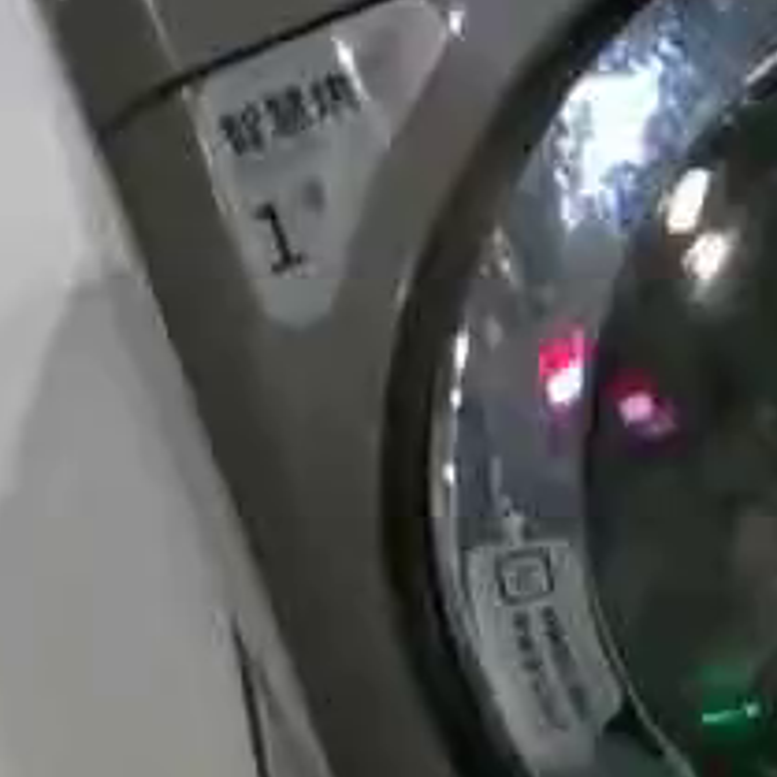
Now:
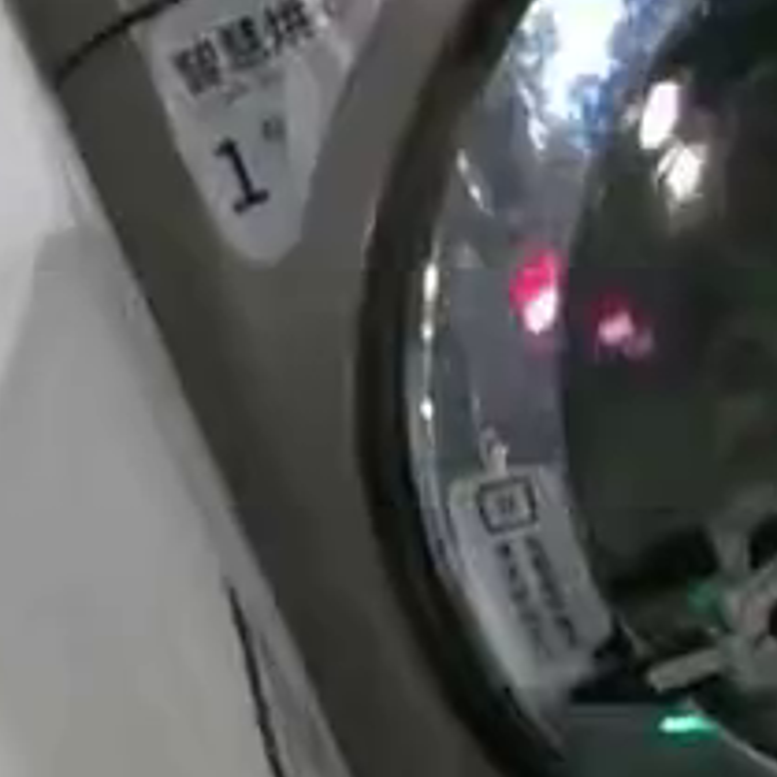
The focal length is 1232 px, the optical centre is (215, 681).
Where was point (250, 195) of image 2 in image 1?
[287, 257]
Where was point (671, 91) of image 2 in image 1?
[702, 181]
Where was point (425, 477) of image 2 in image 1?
[445, 544]
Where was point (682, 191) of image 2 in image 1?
[709, 278]
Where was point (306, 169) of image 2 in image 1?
[343, 236]
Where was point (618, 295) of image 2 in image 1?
[641, 376]
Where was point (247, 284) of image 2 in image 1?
[279, 344]
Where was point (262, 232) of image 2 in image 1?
[296, 294]
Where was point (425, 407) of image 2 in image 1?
[449, 474]
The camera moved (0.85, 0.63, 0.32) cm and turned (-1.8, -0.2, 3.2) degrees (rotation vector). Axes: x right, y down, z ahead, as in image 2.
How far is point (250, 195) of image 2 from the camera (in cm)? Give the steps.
Same point in image 1: (287, 257)
Lens distortion: small
Without the rotation = (287, 257) rotated by (1.8, 0.2, -3.2) degrees = (267, 210)
Parallax in x = 267 - 250 = 17 px
Pixels from centre = 267 - 215 = 52 px
Depth = (focal length × move right - pixels from centre × move ahead) / parallax = (1232 × 0.85 - 52 × 0.32) / 17 = (1047.2 - 16.64) / 17 = 1030.56 / 17 = 60.6 cm
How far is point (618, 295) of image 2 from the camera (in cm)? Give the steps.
Same point in image 1: (641, 376)
Lens distortion: small
Without the rotation = (641, 376) rotated by (1.8, 0.2, -3.2) degrees = (631, 310)
Parallax in y = 310 - 295 = 15 px
Pixels from centre = 310 - 681 = -371 px
Depth = (focal length × move down - pixels from centre × move ahead) / parallax = (1232 × 0.63 - (-371) × 0.32) / 15 = (776.16 - (-118.72)) / 15 = 894.88 / 15 = 59.7 cm
